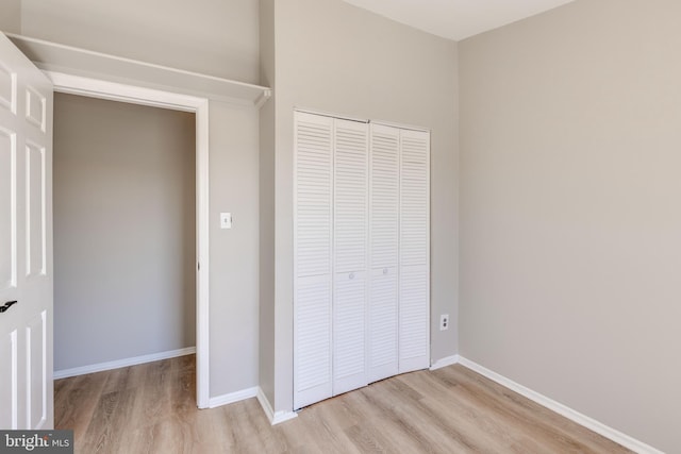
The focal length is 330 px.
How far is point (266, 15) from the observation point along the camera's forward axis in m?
2.26

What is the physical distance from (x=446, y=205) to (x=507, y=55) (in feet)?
4.01

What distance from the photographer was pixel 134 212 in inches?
117

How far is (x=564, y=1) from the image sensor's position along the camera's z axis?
2152 millimetres

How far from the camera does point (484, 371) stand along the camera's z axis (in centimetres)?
273

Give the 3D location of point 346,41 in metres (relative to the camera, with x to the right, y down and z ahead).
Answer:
(0.04, -1.31, 2.35)

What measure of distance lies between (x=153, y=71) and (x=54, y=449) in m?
2.02

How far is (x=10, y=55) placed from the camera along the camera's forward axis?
4.54ft

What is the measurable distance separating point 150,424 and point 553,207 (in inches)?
117

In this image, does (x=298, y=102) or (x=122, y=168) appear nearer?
(x=298, y=102)

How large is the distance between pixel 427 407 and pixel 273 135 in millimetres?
2100

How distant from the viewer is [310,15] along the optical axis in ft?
7.26

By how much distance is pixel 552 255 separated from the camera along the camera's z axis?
7.43 feet

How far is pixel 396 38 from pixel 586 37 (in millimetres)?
1248

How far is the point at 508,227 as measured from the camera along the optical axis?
2.54m

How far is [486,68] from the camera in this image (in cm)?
266

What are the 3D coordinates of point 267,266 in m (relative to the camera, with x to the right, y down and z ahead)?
(-0.50, 0.27, 2.27)

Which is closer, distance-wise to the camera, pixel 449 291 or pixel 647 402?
pixel 647 402

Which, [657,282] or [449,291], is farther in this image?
[449,291]

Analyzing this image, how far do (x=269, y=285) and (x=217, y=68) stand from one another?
153 cm

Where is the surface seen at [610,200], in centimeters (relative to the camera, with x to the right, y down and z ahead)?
(161, -16, 198)
